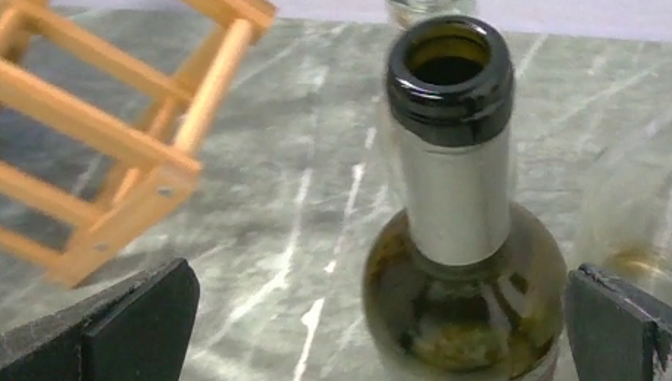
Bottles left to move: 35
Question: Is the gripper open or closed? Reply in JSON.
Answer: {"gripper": "open"}

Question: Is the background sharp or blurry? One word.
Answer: Blurry

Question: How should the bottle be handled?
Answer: Grip it firmly but gently and keep it upright, since it has no cap and may spill.

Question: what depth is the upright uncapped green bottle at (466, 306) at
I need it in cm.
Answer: 19.7 cm

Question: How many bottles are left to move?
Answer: There are 35 bottles left to move.

